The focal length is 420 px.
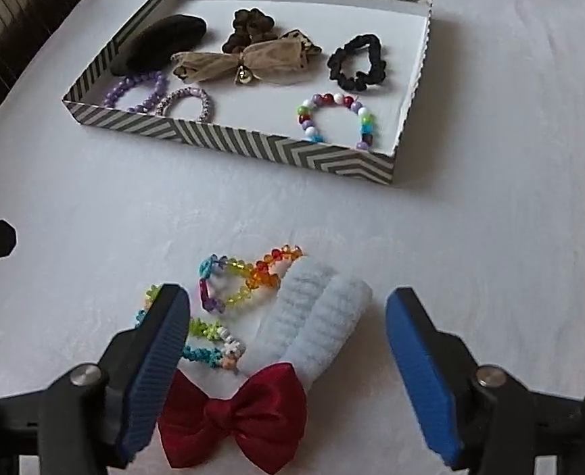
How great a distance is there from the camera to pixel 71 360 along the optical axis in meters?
0.270

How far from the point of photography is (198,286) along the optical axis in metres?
0.282

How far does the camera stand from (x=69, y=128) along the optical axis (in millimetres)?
384

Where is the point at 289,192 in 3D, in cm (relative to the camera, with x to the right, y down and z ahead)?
(-0.2, -3.3, 30.5)

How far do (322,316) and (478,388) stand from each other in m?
0.145

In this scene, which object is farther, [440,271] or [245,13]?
[245,13]

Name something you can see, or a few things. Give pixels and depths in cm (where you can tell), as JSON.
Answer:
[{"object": "flower bracelet", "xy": [208, 338]}, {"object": "striped tray", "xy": [235, 138], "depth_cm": 30.5}, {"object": "red bow", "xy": [235, 419], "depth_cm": 21.5}, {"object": "white scrunchie", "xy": [320, 321], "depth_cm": 22.0}, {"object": "rainbow bead bracelet", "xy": [245, 277]}]

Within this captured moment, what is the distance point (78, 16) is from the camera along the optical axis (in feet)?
1.635

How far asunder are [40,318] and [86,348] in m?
0.058

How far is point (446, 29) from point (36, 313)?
1.525 ft

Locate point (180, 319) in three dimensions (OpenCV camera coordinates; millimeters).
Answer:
(-32, 24, 115)

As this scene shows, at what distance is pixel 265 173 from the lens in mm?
316

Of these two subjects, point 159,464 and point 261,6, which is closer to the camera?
point 159,464

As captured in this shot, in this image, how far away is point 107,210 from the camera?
1.069ft

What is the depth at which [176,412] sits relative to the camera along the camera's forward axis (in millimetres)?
224

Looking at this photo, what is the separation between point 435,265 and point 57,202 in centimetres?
32.5

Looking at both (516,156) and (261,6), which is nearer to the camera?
(516,156)

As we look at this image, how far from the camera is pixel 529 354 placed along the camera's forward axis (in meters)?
0.225
